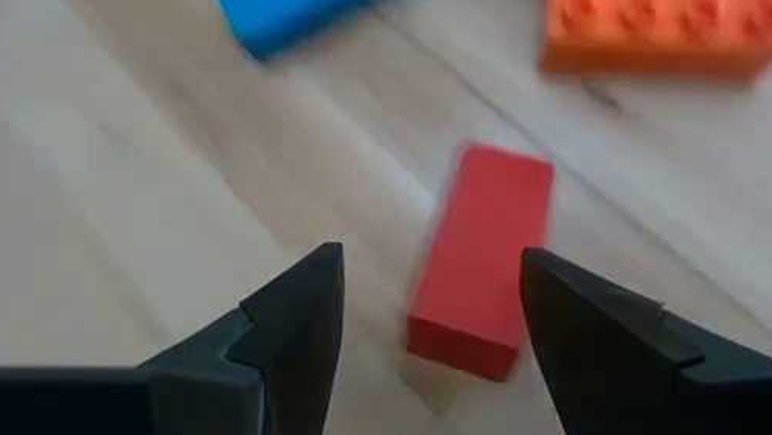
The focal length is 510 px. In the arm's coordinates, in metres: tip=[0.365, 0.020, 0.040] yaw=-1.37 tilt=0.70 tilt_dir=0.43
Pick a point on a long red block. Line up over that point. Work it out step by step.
Long red block: at (466, 327)
Spot straight below the gripper: (443, 277)
Gap right in the image ~ 0.005 m
Gap up in the image ~ -0.012 m
Image right, in the arm's axes = (cos(yaw), sin(yaw)) = (cos(-1.37), sin(-1.37)) = (0.199, -0.980)
Image up, in the arm's axes = (-sin(yaw), cos(yaw)) = (0.980, 0.199)
Move = gap right * image right + gap up * image up = 0.005 * (0.199, -0.980) + (-0.012) * (0.980, 0.199) = (-0.011, -0.007) m
Goal = tip + move = (0.365, 0.020) + (-0.011, -0.007) = (0.354, 0.013) m
Distance to move = sqrt((-0.011)**2 + (-0.007)**2) = 0.013 m
Lined up to begin with (within 0.02 m)? 0.013 < 0.02, so yes
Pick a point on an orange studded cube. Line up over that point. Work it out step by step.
Orange studded cube: at (659, 11)
Spot straight below the gripper: (443, 277)
Gap right in the image ~ 0.063 m
Gap up in the image ~ 0.075 m
Image right, in the arm's axes = (cos(yaw), sin(yaw)) = (cos(-1.37), sin(-1.37)) = (0.199, -0.980)
Image up, in the arm's axes = (-sin(yaw), cos(yaw)) = (0.980, 0.199)
Move = gap right * image right + gap up * image up = 0.063 * (0.199, -0.980) + 0.075 * (0.980, 0.199) = (0.086, -0.047) m
Goal = tip + move = (0.365, 0.020) + (0.086, -0.047) = (0.451, -0.027) m
Distance to move = sqrt(0.086**2 + (-0.047)**2) = 0.098 m
Lined up to begin with (within 0.02 m)? 0.098 >= 0.02, so no
